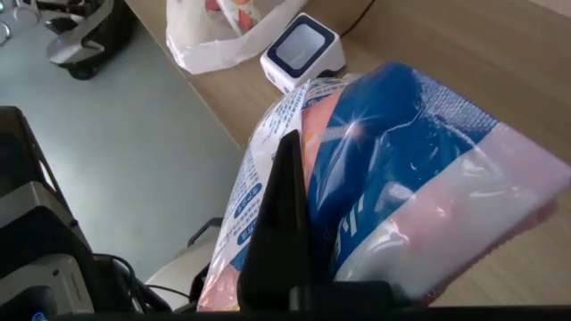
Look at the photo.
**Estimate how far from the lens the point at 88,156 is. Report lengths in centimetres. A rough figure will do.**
163 centimetres

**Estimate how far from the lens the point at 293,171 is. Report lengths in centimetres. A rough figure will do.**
10 centimetres

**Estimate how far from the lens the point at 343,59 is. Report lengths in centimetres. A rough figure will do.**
46 centimetres

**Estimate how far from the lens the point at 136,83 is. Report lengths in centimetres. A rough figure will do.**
174 centimetres

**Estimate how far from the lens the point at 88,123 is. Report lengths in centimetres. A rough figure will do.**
173 centimetres

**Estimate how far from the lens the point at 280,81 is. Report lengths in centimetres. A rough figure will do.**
45 centimetres

